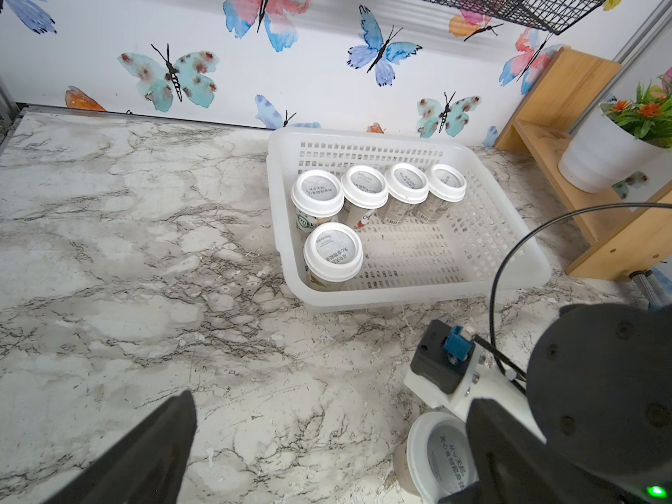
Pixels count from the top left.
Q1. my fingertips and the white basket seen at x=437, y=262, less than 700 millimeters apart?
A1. Yes

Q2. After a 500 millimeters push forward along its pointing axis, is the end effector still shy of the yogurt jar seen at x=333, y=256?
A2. No

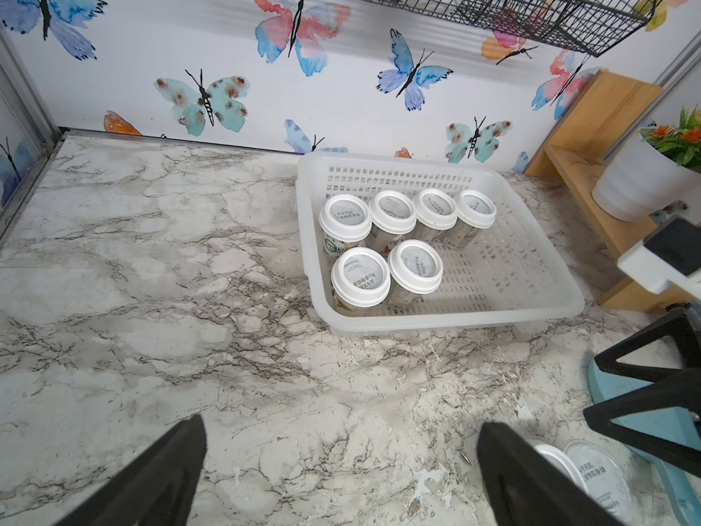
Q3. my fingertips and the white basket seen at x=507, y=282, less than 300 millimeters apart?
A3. No

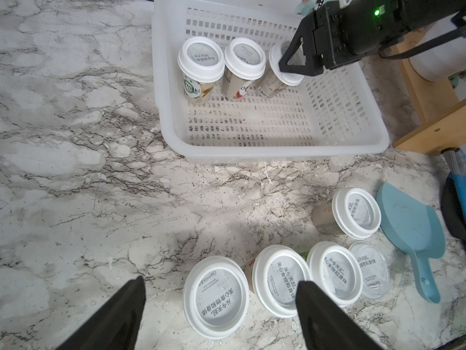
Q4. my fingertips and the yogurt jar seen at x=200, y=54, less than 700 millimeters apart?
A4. Yes

